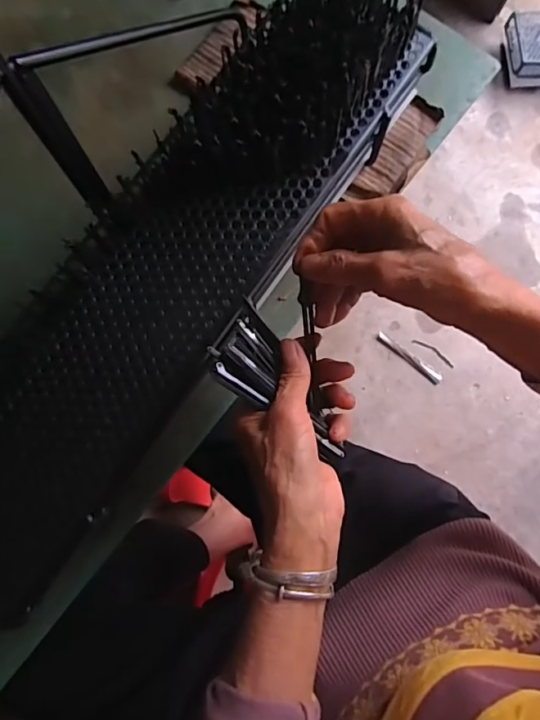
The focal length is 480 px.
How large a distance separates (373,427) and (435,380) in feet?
0.592

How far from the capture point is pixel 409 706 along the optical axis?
0.960ft

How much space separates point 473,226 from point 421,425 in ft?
1.671

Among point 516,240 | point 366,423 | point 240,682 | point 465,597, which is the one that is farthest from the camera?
point 516,240

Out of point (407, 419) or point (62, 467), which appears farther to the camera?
point (407, 419)

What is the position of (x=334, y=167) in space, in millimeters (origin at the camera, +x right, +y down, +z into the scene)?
(56, -168, 420)

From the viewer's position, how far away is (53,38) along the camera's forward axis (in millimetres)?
540

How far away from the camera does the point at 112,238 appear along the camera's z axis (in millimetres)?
401

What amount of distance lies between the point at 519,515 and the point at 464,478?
0.141 metres

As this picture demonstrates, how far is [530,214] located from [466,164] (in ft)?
0.652

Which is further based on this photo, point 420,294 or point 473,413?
point 473,413

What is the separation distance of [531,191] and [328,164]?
99.6cm

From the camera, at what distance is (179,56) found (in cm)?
52.9

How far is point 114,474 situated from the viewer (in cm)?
38.2

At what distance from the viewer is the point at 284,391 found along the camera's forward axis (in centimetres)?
32.8

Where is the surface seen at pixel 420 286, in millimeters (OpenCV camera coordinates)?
(92, -45, 297)

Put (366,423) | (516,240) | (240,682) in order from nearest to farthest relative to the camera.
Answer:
(240,682) → (366,423) → (516,240)

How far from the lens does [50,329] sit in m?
0.389

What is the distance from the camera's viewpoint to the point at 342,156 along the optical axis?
1.389ft

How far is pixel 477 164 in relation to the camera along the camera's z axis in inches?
46.93

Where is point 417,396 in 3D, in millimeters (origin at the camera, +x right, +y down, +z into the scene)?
(332, 82, 1083)

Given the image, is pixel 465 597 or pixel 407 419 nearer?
pixel 465 597

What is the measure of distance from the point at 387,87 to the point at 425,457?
0.800 metres
